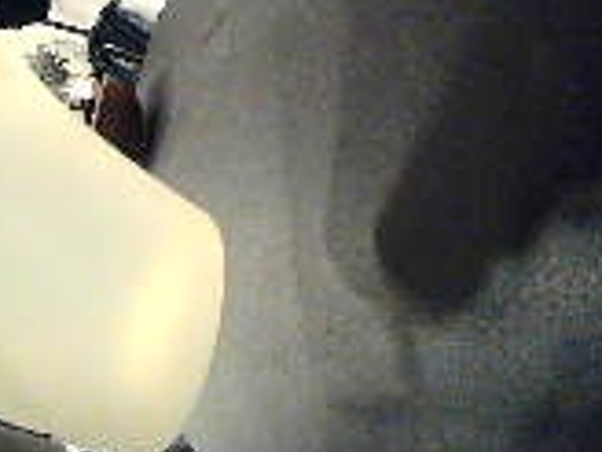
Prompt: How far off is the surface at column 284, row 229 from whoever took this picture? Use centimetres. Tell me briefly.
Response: 17.5 cm or so.

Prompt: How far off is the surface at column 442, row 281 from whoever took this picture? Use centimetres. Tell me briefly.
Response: 11.1 cm or so.

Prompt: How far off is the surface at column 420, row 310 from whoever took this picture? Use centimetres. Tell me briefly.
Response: 11.8 cm or so.

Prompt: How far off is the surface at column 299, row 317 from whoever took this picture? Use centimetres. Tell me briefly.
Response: 16.7 cm or so.

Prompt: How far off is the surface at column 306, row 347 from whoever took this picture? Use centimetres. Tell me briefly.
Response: 16.3 cm or so.

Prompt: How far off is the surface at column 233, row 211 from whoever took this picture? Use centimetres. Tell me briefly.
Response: 21.3 cm or so.

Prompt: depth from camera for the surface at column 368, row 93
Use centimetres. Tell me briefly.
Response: Looks like 13.3 cm.

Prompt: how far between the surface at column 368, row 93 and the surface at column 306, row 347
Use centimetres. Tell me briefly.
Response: approx 14.5 cm

